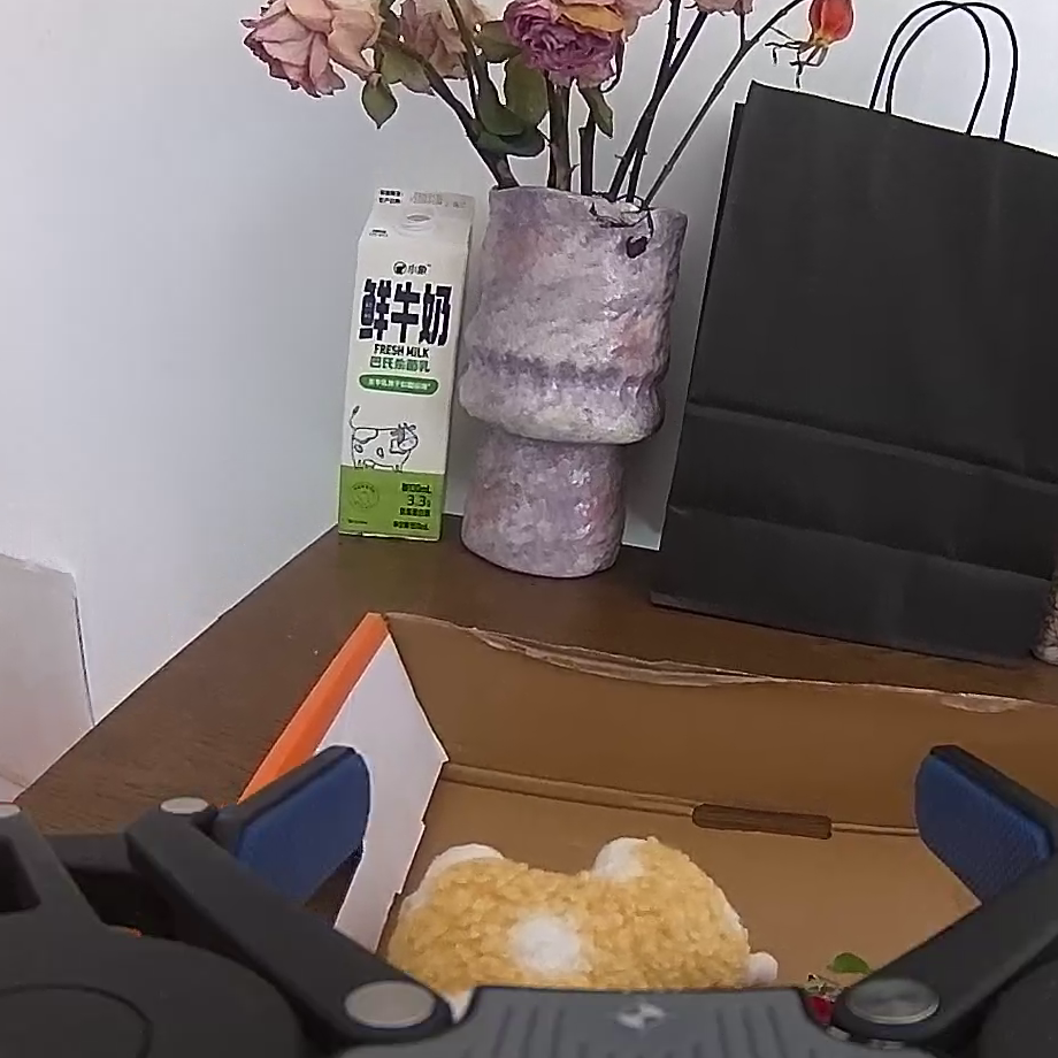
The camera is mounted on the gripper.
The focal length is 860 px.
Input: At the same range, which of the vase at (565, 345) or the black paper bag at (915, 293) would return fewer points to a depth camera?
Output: the vase
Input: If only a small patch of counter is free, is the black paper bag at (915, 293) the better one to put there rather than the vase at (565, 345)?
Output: no
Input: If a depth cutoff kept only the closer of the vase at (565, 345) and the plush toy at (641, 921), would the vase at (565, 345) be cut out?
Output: yes
